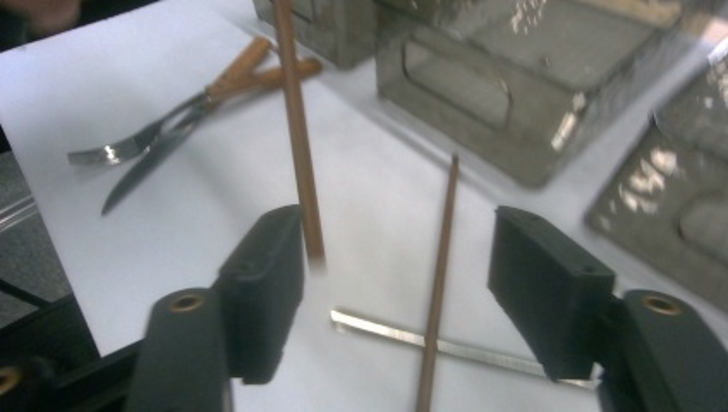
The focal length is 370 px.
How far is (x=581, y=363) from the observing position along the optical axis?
73mm

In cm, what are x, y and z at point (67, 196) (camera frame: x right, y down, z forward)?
(-20.1, -0.7, 25.2)

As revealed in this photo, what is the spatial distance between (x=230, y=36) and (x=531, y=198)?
0.320 metres

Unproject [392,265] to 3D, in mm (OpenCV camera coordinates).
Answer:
(16, 33, 210)

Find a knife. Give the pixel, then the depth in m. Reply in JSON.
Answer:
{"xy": [163, 141], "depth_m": 0.278}

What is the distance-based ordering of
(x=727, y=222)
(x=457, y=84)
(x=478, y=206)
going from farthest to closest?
(x=457, y=84) > (x=478, y=206) > (x=727, y=222)

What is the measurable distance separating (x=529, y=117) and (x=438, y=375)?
14.2 centimetres

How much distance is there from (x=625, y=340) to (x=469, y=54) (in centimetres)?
18.1

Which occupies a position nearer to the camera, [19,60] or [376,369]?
[376,369]

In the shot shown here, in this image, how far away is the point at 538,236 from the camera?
8.3 cm

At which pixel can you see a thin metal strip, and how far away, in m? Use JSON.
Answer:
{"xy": [464, 347], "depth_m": 0.181}

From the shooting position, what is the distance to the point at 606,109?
224 millimetres

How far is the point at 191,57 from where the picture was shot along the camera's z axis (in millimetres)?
350

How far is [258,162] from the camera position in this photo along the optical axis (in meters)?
0.263

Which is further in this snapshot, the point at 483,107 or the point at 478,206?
the point at 483,107

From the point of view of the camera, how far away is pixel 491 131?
9.01 inches

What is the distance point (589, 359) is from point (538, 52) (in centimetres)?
32.3

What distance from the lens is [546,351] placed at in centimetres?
7.7

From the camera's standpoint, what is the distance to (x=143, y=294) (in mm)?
206
